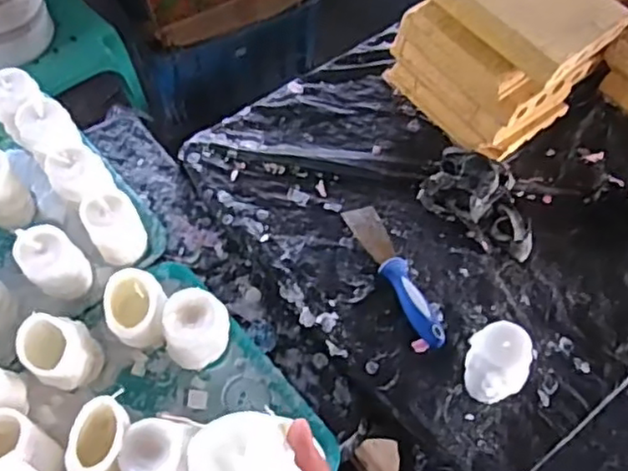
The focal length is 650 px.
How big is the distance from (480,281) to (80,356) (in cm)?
47.7

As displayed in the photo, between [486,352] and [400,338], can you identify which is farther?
[400,338]

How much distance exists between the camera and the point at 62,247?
2.442 ft

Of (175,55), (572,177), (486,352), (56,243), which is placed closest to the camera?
(486,352)

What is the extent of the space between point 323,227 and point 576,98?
0.436 meters

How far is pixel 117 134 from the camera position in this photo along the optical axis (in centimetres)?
94.8

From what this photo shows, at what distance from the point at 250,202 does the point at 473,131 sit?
1.030ft

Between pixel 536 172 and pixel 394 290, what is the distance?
291 millimetres

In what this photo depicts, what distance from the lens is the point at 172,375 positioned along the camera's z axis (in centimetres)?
77.9

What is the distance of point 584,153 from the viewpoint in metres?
0.920

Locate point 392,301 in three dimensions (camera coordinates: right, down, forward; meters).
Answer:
(0.096, 0.081, 0.786)

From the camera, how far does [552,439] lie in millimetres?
710

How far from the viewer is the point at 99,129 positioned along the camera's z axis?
953 mm

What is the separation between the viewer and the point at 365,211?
33.44 inches

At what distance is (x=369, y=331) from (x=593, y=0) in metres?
0.476

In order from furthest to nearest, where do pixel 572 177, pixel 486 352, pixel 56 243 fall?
pixel 572 177
pixel 56 243
pixel 486 352

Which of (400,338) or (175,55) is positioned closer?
(400,338)

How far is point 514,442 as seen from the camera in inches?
27.90

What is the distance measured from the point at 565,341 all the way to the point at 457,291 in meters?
0.143

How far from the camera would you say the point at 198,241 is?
86.9 cm

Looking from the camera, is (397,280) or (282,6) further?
(282,6)

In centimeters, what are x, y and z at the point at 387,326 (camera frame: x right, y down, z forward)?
(8.7, 10.9, 77.4)

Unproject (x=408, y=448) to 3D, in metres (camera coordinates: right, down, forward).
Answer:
(0.114, 0.254, 0.774)
